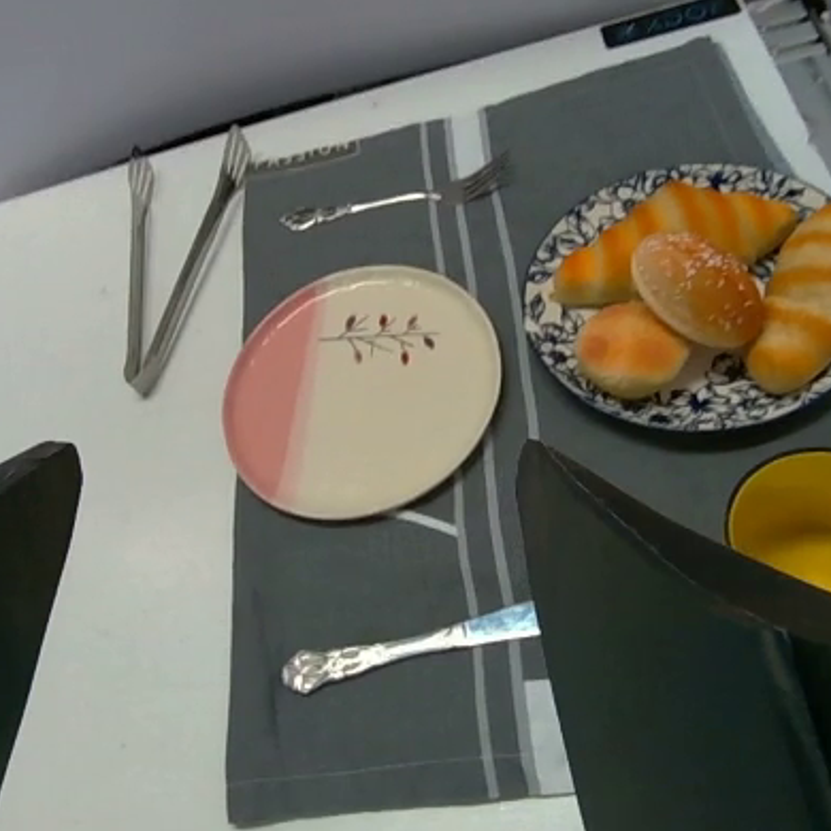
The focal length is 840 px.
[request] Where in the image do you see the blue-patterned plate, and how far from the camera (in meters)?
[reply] x=708, y=412, 0.501 m
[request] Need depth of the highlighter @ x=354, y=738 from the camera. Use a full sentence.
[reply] I don't see a highlighter.
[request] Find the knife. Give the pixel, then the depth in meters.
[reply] x=405, y=646, 0.497 m
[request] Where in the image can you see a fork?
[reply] x=395, y=201
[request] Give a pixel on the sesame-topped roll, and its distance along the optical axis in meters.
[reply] x=697, y=286, 0.475 m
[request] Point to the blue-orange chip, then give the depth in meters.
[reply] This image doesn't seem to have a blue-orange chip in it.
